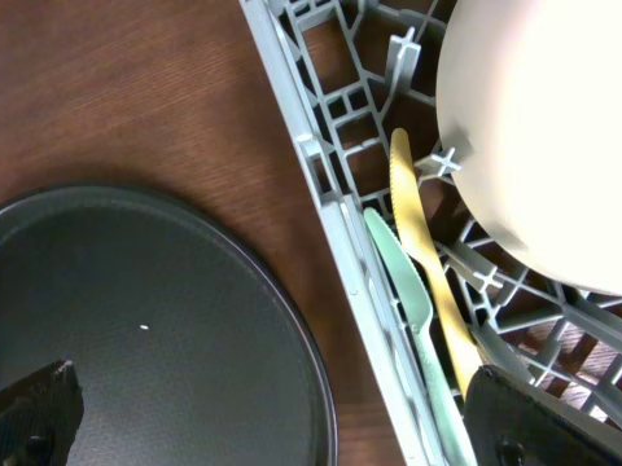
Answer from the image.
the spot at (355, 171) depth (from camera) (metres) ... 0.28
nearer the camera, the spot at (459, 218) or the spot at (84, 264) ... spot at (459, 218)
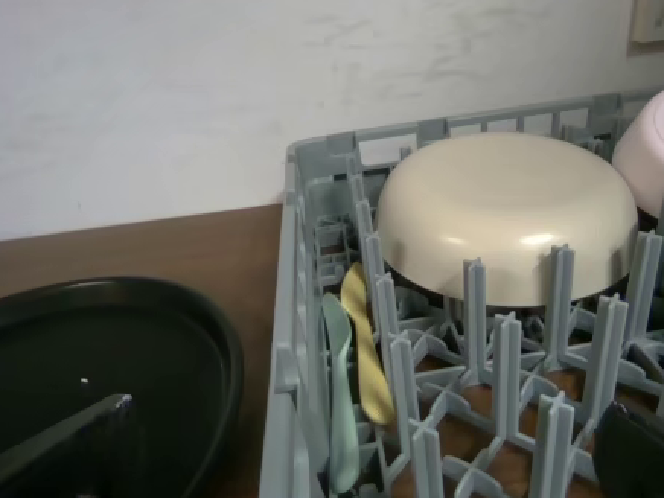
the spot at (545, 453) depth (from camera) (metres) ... 0.21
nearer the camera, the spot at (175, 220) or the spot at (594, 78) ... spot at (594, 78)
